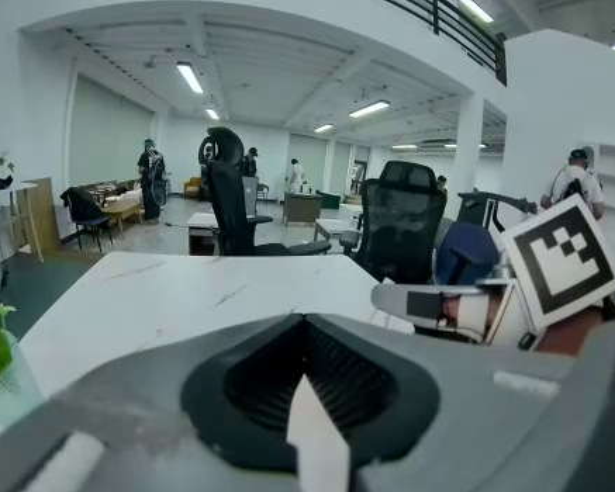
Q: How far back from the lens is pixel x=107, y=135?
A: 2.55 m
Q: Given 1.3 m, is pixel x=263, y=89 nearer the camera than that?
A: no
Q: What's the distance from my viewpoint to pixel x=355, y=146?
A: 4.40 m
